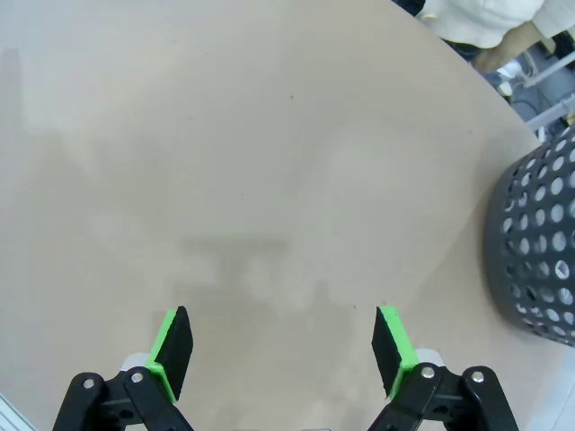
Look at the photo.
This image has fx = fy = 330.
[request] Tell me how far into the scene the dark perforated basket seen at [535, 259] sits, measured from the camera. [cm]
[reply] ~20.7 centimetres
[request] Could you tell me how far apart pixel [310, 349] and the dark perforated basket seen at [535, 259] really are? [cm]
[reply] ~19.7 centimetres
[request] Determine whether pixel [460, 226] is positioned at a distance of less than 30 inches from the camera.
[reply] yes
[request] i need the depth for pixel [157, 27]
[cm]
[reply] ~25.3 centimetres
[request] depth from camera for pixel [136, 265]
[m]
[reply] ~0.228 metres
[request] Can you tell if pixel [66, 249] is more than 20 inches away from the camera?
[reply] no
